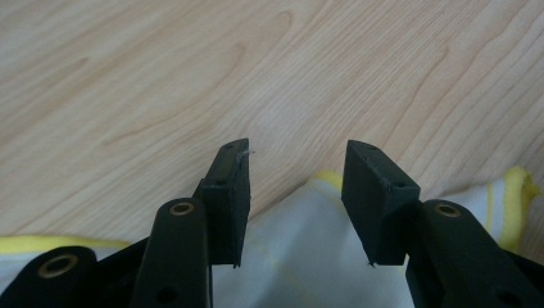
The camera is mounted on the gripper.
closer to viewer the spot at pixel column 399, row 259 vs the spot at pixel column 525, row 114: the spot at pixel column 399, row 259
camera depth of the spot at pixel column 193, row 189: 0.134 metres
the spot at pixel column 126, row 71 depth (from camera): 0.163 metres
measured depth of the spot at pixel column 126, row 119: 0.149 metres
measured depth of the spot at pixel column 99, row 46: 0.170 metres
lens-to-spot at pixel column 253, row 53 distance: 0.169 metres
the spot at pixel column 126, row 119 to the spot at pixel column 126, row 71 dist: 0.034 metres
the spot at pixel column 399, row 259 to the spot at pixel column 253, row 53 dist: 0.138 metres
